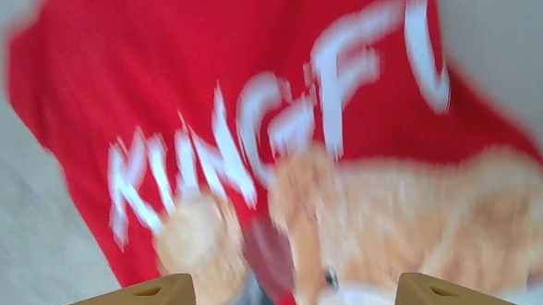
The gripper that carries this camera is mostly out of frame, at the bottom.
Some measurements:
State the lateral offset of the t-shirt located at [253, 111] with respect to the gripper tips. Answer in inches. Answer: Probably 1.0 inches left.
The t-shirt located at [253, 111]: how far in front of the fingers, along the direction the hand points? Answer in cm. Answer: Roughly 12.7 centimetres.
